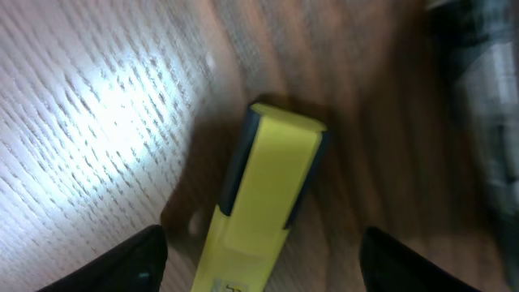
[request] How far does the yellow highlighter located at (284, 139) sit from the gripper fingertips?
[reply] The separation between the fingertips and the yellow highlighter located at (284, 139) measures 0.045 m.
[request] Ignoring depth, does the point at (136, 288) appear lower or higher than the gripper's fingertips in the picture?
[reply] In the picture, the point at (136, 288) appears lower than the gripper's fingertips.
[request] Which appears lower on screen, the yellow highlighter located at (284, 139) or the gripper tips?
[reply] The gripper tips are lower in the 2D image.
